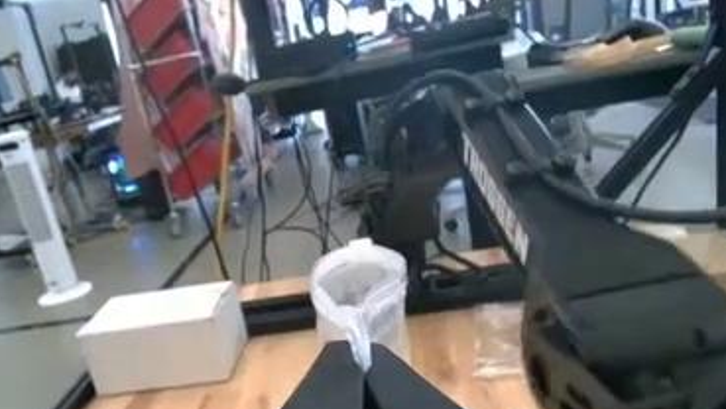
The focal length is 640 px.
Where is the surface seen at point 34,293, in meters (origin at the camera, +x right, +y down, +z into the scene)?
(-1.842, 0.496, 3.383)

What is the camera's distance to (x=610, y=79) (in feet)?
3.35

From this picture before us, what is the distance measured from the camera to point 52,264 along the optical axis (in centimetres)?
314.0

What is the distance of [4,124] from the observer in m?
3.66

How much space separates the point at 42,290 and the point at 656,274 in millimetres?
3742

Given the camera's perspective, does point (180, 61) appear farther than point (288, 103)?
Yes

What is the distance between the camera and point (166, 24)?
359.4 centimetres

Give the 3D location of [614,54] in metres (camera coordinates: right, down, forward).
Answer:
(0.397, -0.236, 1.076)

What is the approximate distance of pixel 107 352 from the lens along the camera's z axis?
658 millimetres

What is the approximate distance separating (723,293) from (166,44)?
3732 mm

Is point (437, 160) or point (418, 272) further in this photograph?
point (418, 272)

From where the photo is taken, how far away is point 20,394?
2.25m

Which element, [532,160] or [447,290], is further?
[447,290]

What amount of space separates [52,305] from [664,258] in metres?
3.38

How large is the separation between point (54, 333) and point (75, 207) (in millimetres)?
1623

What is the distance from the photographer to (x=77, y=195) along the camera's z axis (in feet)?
14.07

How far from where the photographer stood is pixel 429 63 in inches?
40.77

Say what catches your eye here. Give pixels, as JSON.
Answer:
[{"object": "clear plastic bag", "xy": [359, 297]}]
